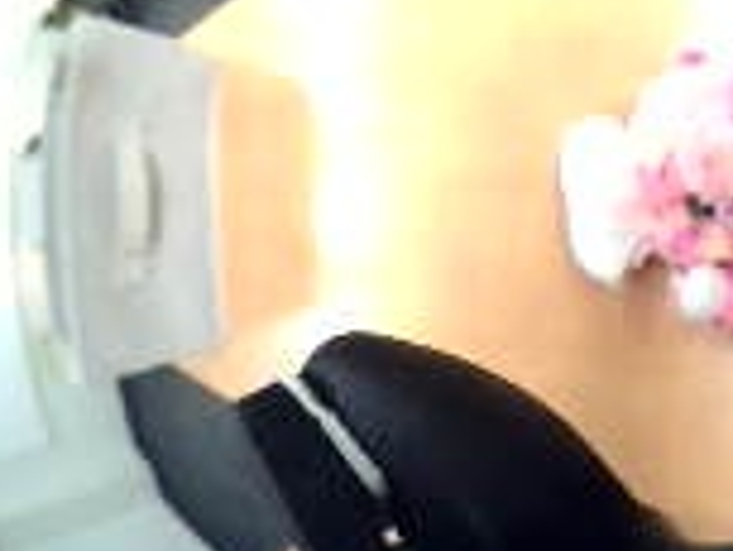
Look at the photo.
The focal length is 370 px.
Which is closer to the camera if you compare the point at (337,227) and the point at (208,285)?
The point at (337,227)
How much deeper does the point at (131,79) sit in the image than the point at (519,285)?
Approximately 4.2 cm
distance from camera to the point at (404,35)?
Approximately 22.0 cm
